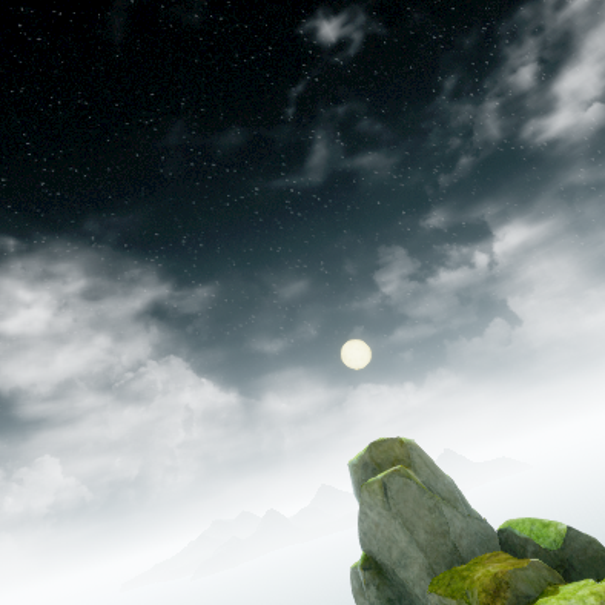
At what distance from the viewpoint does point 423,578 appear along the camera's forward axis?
13.6 meters

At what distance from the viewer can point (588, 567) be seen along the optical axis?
504 inches

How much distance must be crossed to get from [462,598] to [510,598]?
1.01 meters

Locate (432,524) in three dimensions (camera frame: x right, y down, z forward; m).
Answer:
(3.29, 5.90, 13.98)

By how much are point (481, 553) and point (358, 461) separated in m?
3.96

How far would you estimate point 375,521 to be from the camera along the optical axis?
14.6 m

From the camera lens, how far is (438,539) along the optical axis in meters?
13.8

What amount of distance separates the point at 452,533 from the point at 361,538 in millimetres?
2590

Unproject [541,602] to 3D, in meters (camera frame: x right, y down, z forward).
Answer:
(3.86, 5.00, 9.11)

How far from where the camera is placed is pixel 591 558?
42.6 feet

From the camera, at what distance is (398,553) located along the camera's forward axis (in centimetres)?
1410

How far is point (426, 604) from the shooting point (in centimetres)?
1346

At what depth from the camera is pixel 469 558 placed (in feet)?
45.0

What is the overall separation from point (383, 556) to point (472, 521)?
2.68m

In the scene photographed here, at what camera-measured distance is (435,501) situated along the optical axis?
46.9 feet

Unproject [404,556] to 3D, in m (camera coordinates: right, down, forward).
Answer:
(2.57, 6.77, 13.97)
